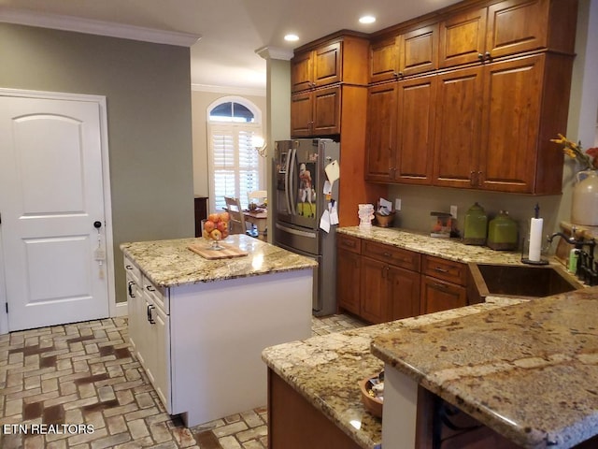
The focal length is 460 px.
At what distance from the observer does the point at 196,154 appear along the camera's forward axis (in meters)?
7.57

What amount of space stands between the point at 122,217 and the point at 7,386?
1.74 meters

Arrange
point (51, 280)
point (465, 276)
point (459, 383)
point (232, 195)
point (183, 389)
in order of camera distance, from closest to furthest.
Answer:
1. point (459, 383)
2. point (183, 389)
3. point (465, 276)
4. point (51, 280)
5. point (232, 195)

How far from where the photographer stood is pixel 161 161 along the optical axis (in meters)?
4.39

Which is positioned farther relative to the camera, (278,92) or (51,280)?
(278,92)

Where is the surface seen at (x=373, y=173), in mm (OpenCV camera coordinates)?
(698, -478, 4277)

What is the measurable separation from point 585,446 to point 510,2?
2751 mm

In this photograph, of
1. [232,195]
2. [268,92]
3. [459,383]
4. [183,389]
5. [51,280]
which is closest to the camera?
[459,383]

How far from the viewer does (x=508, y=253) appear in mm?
3164

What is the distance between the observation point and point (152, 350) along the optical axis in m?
2.71

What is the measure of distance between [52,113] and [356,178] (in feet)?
8.97

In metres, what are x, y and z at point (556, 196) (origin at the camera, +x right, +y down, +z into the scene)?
(1.75, -0.19, 3.09)

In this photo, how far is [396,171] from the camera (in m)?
4.00

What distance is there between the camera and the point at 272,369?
1441 millimetres

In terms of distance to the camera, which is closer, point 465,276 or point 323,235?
point 465,276

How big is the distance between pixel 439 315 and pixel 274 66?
12.2ft

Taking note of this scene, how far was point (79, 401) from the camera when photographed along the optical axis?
9.15 ft

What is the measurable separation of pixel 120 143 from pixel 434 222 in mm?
2904

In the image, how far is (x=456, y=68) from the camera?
337 cm

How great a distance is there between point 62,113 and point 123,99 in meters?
0.54

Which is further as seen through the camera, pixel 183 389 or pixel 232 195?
pixel 232 195

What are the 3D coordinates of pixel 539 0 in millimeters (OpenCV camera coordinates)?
(1480, -1376, 2801)

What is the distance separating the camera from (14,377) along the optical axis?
3.09 m
